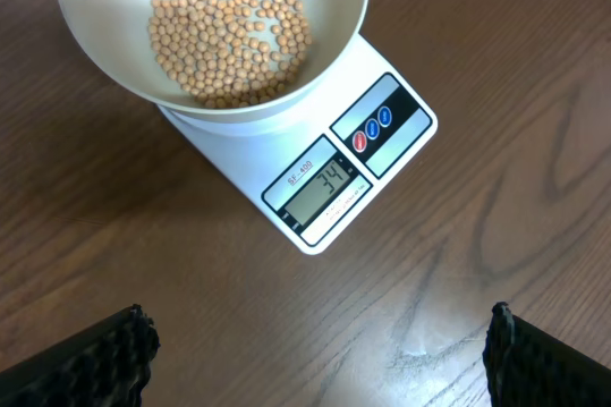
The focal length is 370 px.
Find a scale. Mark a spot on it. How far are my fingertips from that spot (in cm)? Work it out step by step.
Where the fingertips would meet: at (319, 333), depth ≈ 9.5 cm
Scale: at (312, 159), depth ≈ 27.5 cm
Forward = object depth - fingertip depth = 27.5 - 9.5 = 18.0 cm
Right of the fingertips ≈ -0.8 cm
Down from the fingertips ≈ -6.7 cm
Straight-line distance = √(forward² + right² + down²) = √(18.0² + (-0.8)² + (-6.7)²) = 19.2 cm
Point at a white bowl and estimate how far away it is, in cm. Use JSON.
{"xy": [108, 22], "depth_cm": 22.0}
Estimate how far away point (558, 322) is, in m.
0.299
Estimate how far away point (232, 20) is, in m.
0.256
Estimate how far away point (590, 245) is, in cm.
31.0
